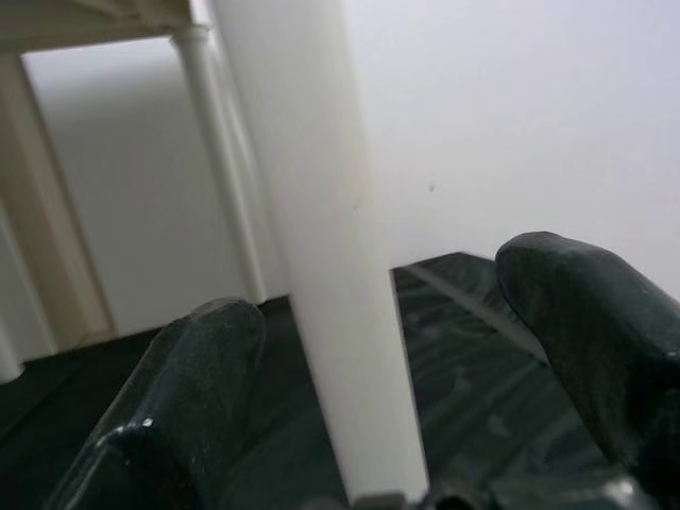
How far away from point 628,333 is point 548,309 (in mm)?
19

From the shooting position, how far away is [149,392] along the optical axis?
63mm

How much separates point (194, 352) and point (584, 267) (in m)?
0.067

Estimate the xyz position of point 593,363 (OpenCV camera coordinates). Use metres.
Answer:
(0.040, 0.018, 0.068)

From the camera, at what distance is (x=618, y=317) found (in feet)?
0.206

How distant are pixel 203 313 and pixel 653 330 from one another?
2.96 inches

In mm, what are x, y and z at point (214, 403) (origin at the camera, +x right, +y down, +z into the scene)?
(-21, 26, 73)

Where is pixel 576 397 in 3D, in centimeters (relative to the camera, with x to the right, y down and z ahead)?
(4.2, 2.6, 7.5)

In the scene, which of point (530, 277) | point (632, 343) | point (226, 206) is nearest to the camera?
point (632, 343)

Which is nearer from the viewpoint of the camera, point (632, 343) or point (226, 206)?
point (632, 343)

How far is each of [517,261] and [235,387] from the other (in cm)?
6.3

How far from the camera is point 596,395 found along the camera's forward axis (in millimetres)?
68

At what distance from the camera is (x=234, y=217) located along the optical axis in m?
0.596

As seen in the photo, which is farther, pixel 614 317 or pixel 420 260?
pixel 420 260

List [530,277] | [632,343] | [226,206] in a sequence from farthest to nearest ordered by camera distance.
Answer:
[226,206] → [530,277] → [632,343]

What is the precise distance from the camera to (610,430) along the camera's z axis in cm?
6.6

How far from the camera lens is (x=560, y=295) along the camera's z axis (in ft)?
0.248

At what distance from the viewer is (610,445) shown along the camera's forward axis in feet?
0.217

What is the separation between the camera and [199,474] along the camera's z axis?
6.5 centimetres

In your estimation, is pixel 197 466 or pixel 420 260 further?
pixel 420 260

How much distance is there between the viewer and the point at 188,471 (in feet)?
0.208

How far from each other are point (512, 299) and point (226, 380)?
0.064m
